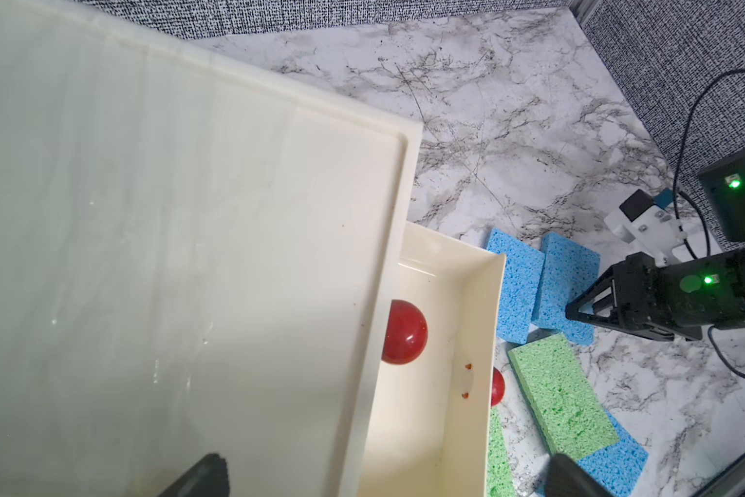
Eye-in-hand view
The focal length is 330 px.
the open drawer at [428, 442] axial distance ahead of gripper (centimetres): 14.2
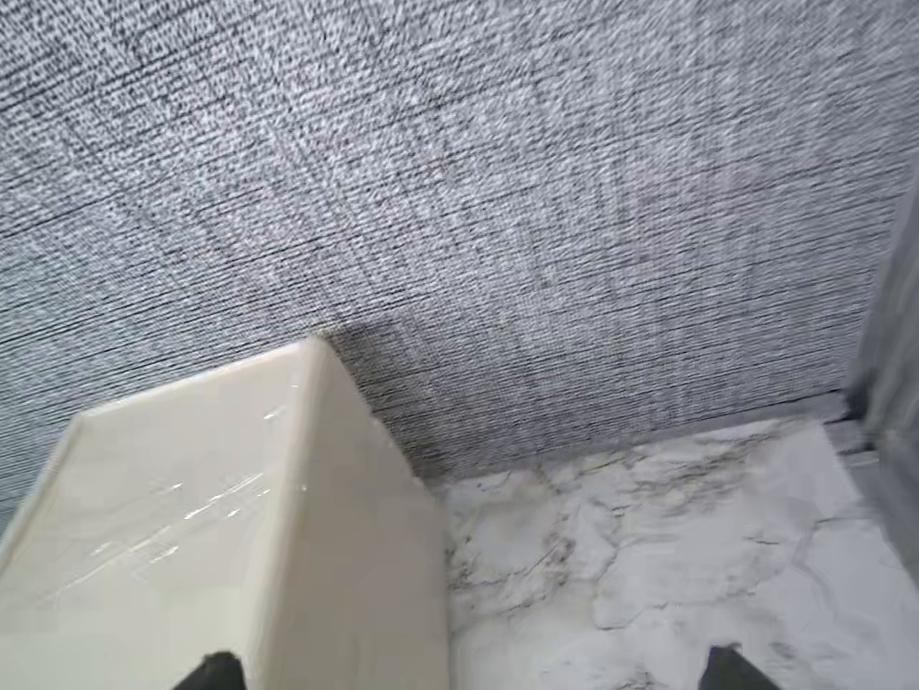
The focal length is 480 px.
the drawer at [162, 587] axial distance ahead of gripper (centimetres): 9.4
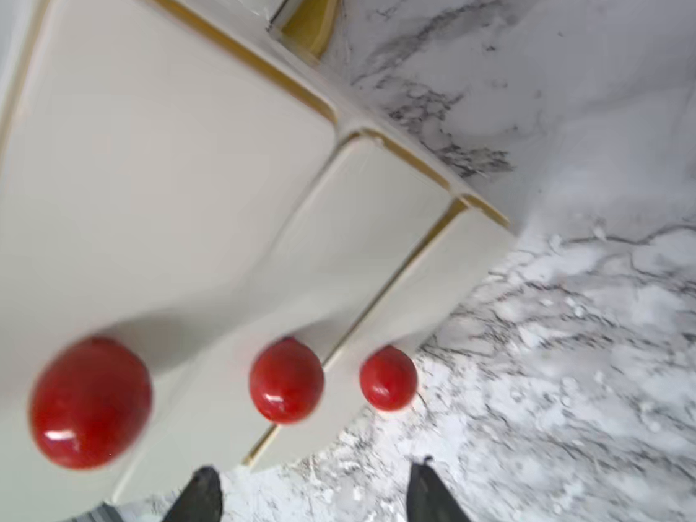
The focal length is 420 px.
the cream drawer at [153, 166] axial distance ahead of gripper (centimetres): 2.6
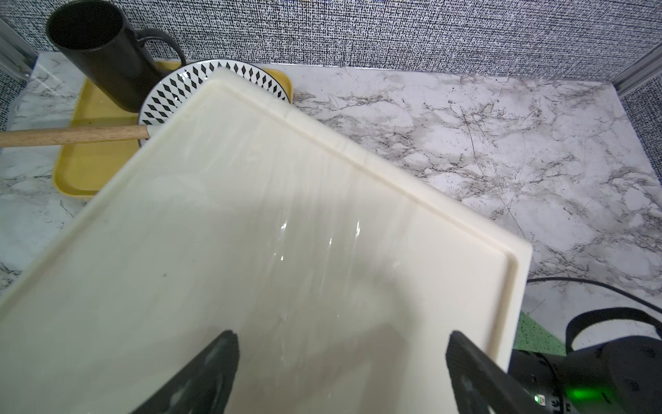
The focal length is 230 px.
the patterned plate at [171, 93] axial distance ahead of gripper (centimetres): 30.3
